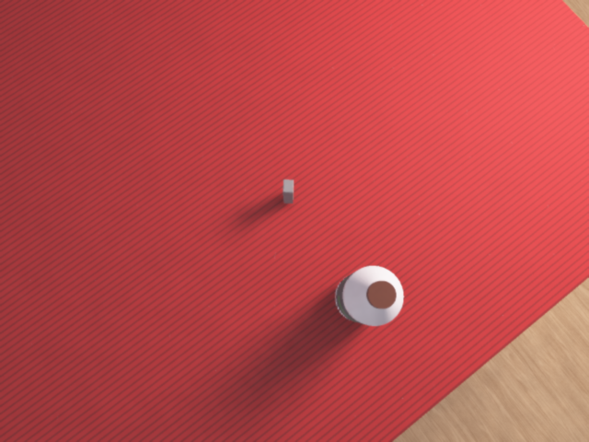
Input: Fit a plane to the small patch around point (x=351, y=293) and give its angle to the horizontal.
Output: 58°
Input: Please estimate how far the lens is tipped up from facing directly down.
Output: 11°
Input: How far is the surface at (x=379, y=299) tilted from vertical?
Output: 90°
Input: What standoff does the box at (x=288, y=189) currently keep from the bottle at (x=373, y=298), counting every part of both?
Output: 0.132 meters
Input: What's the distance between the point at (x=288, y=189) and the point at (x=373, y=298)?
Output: 0.202 meters
